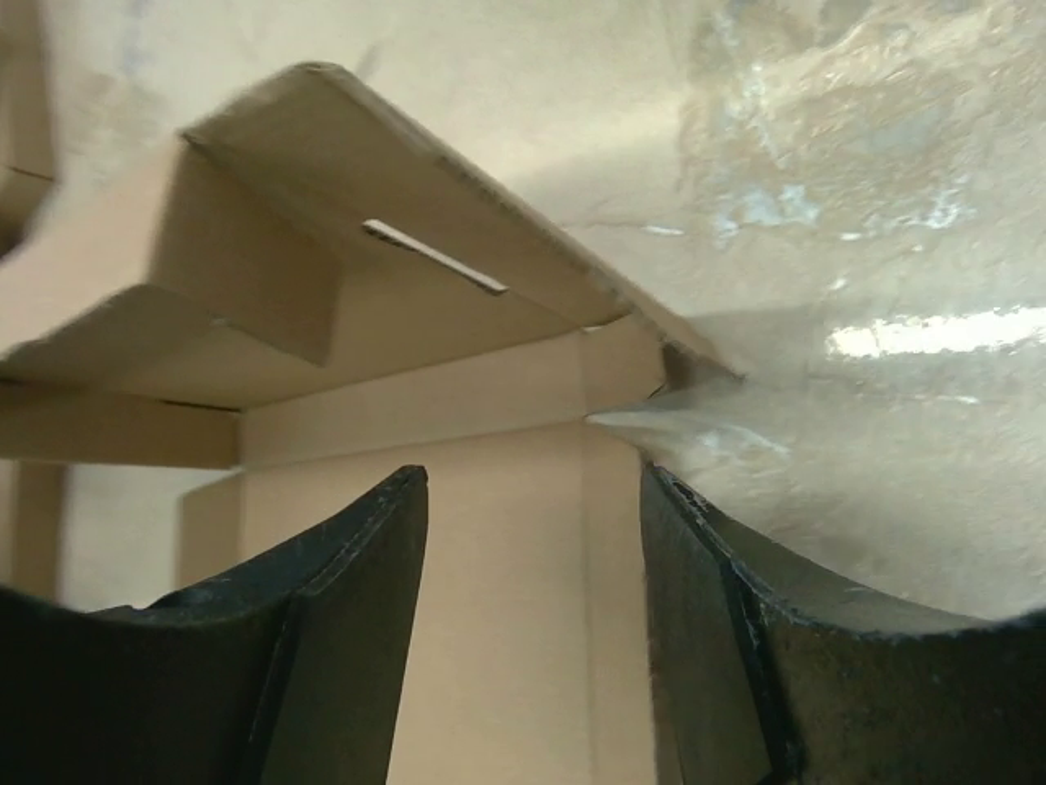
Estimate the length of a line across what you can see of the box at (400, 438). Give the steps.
Real span ≈ 17.5 cm
Endpoints: (108, 192), (645, 644)
Apparent span = √((645 − 108)² + (644 − 192)²) = 702 px
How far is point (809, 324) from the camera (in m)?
0.173
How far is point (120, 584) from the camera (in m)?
0.378
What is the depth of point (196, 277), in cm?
10.4
